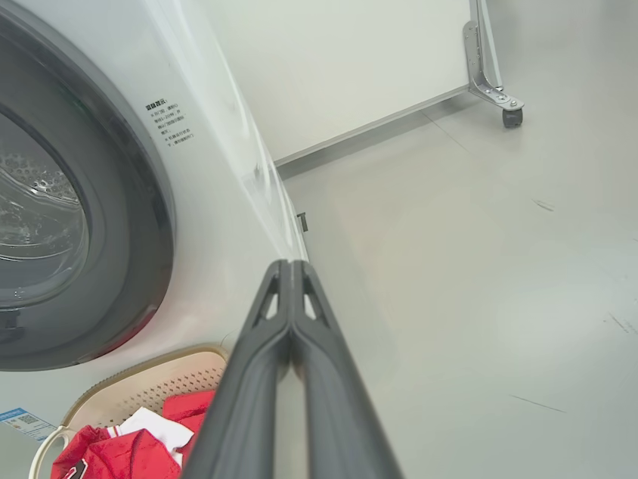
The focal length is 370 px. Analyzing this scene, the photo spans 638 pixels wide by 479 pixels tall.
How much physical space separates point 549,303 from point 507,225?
0.179 metres

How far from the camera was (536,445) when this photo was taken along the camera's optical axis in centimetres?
42.7

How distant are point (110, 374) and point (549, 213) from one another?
75.7cm

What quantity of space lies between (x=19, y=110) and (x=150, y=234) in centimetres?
15.1

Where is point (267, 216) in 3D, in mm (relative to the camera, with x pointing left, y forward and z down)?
(60, 426, -26)

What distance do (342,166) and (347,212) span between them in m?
0.209

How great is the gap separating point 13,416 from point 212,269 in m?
0.441

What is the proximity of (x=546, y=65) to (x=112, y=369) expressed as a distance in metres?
1.278

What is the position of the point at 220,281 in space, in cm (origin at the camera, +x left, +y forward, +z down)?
(12.3, 45.1, 5.3)

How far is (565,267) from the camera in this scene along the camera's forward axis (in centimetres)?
58.8

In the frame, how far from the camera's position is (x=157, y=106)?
31.6 cm

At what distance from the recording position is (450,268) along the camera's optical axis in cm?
65.5

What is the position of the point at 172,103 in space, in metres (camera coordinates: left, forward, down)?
(0.131, 0.317, -0.122)

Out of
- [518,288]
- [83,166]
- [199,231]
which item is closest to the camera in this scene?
[83,166]

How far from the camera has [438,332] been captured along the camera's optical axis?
1.846 ft

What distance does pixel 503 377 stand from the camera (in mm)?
491

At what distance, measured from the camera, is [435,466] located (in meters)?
0.436

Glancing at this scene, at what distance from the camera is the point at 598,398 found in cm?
44.4

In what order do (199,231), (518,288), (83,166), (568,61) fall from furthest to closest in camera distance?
(568,61)
(518,288)
(199,231)
(83,166)

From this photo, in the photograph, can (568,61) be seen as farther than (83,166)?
Yes

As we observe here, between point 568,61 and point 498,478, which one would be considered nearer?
point 498,478

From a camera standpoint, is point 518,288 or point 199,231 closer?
point 199,231

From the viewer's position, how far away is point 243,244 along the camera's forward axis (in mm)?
426
